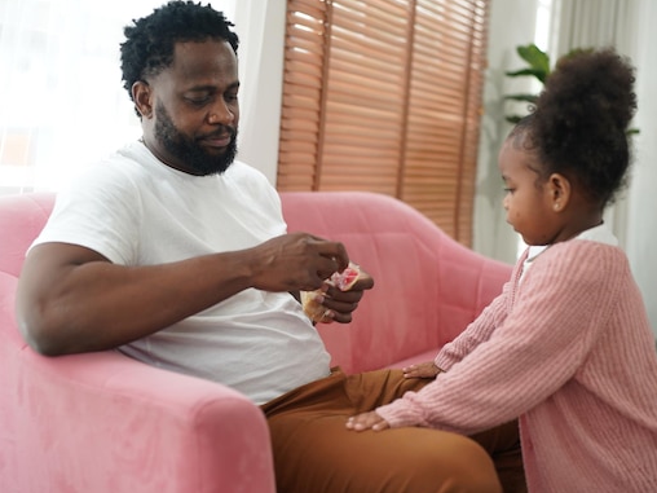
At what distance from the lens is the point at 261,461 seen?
3.42 ft

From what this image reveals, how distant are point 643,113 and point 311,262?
4.00 meters

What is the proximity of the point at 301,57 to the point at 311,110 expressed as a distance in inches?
7.6

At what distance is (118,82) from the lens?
6.12ft

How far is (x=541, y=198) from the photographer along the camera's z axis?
1318 millimetres

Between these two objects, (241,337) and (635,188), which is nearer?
(241,337)

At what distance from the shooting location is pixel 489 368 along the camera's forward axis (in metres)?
1.23

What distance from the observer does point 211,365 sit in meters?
1.39

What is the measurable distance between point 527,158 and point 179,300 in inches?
24.7

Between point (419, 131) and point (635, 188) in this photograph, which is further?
point (635, 188)

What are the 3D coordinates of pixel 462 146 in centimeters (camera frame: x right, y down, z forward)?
(67, -50, 385)

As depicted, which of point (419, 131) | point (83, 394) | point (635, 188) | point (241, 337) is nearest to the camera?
point (83, 394)

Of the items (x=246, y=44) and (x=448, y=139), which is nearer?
(x=246, y=44)

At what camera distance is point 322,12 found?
8.68ft

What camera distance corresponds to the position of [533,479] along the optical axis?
1.34 meters

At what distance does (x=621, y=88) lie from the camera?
49.5 inches

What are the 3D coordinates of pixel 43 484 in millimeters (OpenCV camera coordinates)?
(-465, 388, 1277)

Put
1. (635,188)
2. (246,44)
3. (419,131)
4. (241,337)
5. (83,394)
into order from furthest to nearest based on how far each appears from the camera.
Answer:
1. (635,188)
2. (419,131)
3. (246,44)
4. (241,337)
5. (83,394)

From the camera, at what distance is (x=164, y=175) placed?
1.51 m

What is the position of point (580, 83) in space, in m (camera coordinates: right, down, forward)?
(0.41, -0.26, 1.25)

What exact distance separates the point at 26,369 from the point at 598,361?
0.92 metres

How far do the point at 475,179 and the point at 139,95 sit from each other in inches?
107

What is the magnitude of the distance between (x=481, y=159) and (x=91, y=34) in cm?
270
